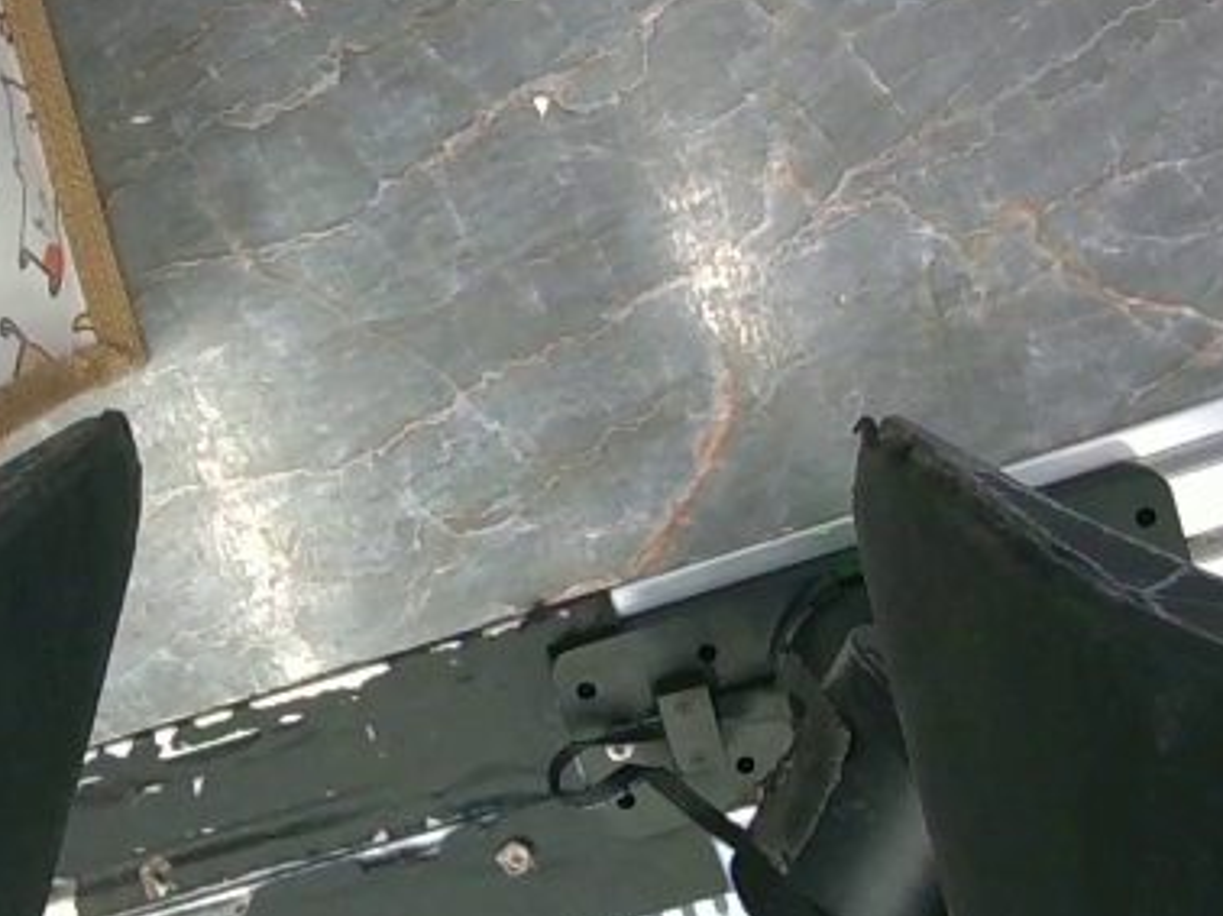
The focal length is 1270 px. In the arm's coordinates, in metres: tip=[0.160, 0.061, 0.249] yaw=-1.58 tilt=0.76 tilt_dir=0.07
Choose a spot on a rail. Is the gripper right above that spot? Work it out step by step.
Rail: at (444, 771)
Spot straight below the gripper: (555, 270)
Gap right in the image ≈ -0.034 m
Gap up in the image ≈ -0.166 m
Image right, in the arm's axes = (cos(yaw), sin(yaw)) = (cos(-1.58), sin(-1.58)) = (-0.009, -1.000)
Image up, in the arm's axes = (-sin(yaw), cos(yaw)) = (1.000, -0.009)
Move = gap right · image right + gap up · image up = -0.034 · (-0.009, -1.000) + (-0.166) · (1.000, -0.009) = (-0.166, 0.035) m
New position = tip + move = (0.160, 0.061) + (-0.166, 0.035) = (-0.006, 0.096) m
Distance to move = √((-0.166)² + 0.035²) = 0.170 m
Lined up (within 0.02 m)? 0.170 ≥ 0.02, so no
